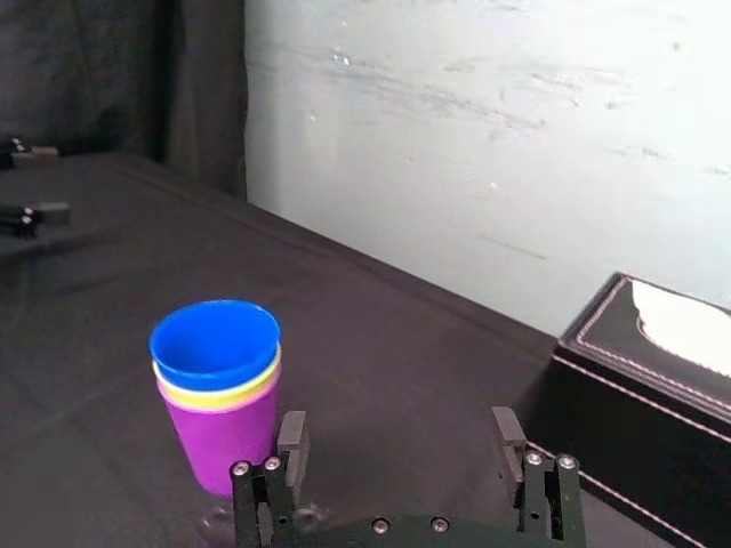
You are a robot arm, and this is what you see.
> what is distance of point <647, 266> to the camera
58.1 cm
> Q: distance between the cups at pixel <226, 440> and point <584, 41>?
58.9 cm
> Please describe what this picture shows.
A robot gripper is positioned over a dark, cloth-like surface beside a stack of blue, yellow and purple cups, with a black stitched box to the right and a pale, scuffed wall behind.
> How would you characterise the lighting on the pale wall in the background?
Bright, with a washed-out appearance
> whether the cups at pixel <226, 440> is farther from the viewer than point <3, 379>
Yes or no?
no
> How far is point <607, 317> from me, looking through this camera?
28.7 cm
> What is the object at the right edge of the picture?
A black box with light stitching
